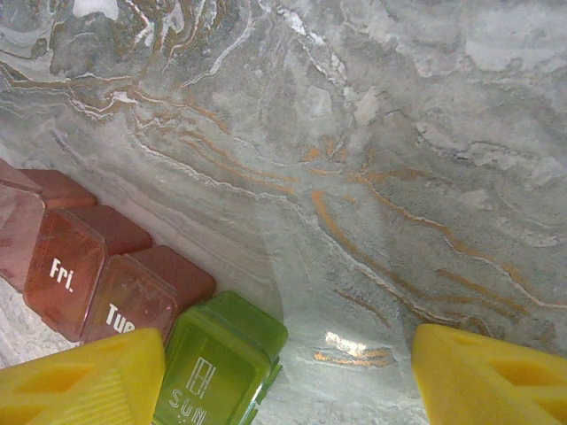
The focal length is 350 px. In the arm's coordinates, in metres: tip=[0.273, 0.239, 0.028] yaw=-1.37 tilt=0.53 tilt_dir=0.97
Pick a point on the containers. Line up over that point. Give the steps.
Containers: pixel (81, 274)
Spot straight below the gripper: (305, 325)
Error right in the image: about -0.064 m
Error up in the image: about 0.015 m
Image right, in the arm's axes = (cos(yaw), sin(yaw)) = (cos(-1.37), sin(-1.37)) = (0.199, -0.980)
Image up, in the arm's axes = (-sin(yaw), cos(yaw)) = (0.980, 0.199)
Move = error right * image right + error up * image up = -0.064 * (0.199, -0.980) + 0.015 * (0.980, 0.199) = (0.002, 0.066) m
New position = tip + move = (0.273, 0.239) + (0.002, 0.066) = (0.275, 0.305) m
Distance to move = sqrt(0.002^2 + 0.066^2) = 0.066 m
Lined up before moving (within 0.02 m)? 0.066 >= 0.02, so no
